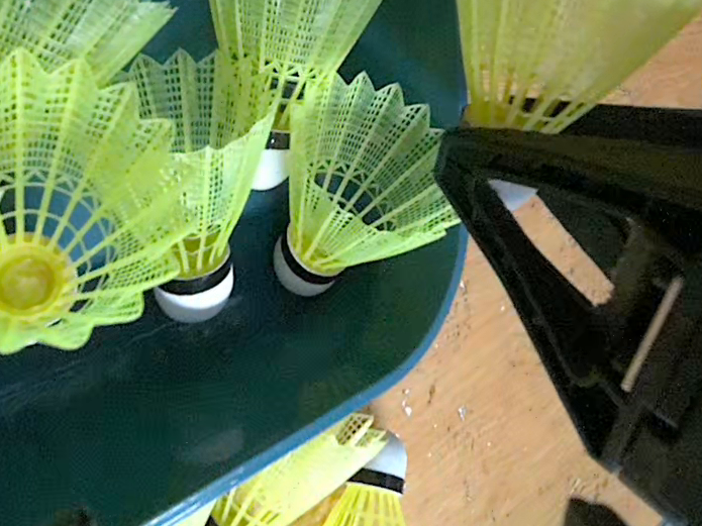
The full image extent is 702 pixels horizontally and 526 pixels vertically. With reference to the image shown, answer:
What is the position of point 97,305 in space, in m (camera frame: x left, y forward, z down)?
(0.061, 0.162, 0.009)

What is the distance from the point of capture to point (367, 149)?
214 millimetres

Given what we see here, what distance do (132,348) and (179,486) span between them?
59mm

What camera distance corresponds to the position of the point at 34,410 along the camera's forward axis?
21.0 cm

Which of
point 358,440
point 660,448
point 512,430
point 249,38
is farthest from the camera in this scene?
point 512,430

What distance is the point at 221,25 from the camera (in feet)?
0.688

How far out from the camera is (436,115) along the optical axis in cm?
23.3

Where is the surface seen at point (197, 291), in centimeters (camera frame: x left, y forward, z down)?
(5.0, 22.1, 0.7)

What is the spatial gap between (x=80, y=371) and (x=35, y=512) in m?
0.052

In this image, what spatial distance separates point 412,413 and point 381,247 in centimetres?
16.6

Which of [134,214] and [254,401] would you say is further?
[254,401]

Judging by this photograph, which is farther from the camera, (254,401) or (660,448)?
(254,401)

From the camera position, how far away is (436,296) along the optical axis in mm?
252

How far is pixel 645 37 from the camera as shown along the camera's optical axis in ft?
0.526

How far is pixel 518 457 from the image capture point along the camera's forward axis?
45.3cm

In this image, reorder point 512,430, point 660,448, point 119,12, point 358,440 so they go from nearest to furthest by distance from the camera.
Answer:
point 660,448
point 119,12
point 358,440
point 512,430

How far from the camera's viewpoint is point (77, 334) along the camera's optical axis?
0.163 m

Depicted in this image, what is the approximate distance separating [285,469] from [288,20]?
0.498 ft

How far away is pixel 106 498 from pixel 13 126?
9.4cm

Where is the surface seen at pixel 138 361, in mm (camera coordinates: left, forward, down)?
(72, 233, 30)

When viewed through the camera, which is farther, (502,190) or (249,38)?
(249,38)

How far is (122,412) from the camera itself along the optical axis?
21.6 centimetres

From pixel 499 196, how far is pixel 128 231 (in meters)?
0.095
